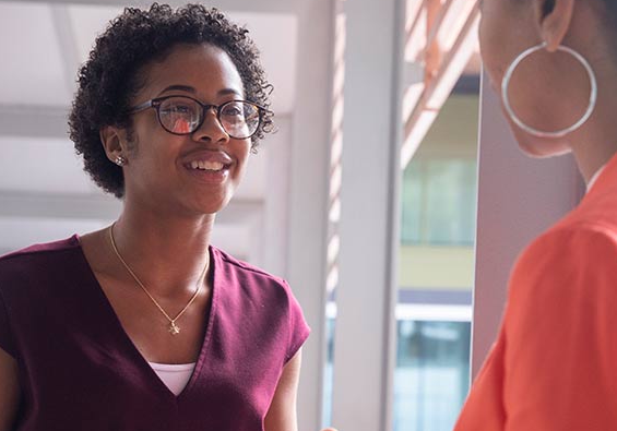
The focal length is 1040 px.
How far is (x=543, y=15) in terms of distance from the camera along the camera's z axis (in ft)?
2.85

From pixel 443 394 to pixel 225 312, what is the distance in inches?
273

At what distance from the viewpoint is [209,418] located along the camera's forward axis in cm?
156

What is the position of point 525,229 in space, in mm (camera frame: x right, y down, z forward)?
(354, 23, 1694)

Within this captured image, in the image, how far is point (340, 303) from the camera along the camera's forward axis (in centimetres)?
267

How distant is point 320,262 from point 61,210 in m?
2.13

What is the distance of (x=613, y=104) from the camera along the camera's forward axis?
33.7 inches

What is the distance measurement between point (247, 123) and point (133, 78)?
0.21 meters

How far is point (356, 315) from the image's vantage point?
8.74ft

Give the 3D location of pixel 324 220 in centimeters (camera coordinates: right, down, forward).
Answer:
(6, 2, 368)

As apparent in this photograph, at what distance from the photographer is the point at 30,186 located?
531cm

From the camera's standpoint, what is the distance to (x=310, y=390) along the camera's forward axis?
3508 millimetres

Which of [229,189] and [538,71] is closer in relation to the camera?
[538,71]

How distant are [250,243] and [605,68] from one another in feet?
14.8

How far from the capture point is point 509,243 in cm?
171

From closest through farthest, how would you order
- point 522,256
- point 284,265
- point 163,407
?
1. point 522,256
2. point 163,407
3. point 284,265

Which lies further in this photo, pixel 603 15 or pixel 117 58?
pixel 117 58

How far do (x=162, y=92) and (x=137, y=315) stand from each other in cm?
36

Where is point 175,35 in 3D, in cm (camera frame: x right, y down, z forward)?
(-22, -30, 175)

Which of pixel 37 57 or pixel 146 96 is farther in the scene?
pixel 37 57

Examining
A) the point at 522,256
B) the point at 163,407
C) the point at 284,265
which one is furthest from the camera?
the point at 284,265

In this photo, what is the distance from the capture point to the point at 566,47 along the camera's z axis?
85 centimetres

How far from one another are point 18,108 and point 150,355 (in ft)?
10.4
